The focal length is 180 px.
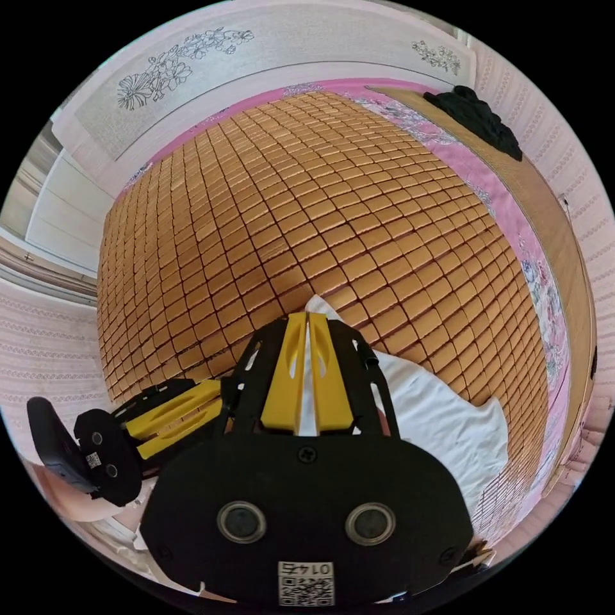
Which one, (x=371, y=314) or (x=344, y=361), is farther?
(x=371, y=314)

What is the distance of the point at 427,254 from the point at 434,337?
0.09 metres

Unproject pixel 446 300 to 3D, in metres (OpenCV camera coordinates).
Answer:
(0.148, -0.015, 0.162)

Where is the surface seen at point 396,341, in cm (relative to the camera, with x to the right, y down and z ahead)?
(8.4, 2.6, 16.0)

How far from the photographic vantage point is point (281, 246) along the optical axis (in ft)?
0.60

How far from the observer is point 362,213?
18.3cm

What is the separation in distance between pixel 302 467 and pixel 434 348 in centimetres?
17.5

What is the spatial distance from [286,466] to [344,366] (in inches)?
1.92

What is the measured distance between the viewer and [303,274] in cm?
17.6

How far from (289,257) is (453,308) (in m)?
0.19

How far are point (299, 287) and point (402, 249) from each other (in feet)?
0.39

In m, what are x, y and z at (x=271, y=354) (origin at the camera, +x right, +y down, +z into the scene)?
(-0.018, 0.019, 0.084)

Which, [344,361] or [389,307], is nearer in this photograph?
[344,361]

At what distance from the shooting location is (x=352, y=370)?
0.251ft

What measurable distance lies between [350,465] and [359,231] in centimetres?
19.7

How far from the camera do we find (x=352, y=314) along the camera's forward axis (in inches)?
6.55

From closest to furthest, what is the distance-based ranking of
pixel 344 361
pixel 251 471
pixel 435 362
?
pixel 251 471, pixel 344 361, pixel 435 362

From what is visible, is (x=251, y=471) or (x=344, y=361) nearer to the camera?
(x=251, y=471)

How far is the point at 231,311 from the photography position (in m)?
0.18

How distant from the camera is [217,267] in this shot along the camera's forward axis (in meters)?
0.19

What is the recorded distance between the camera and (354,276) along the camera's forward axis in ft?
0.56

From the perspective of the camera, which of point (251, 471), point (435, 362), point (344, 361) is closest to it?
point (251, 471)

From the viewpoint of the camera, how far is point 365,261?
173mm
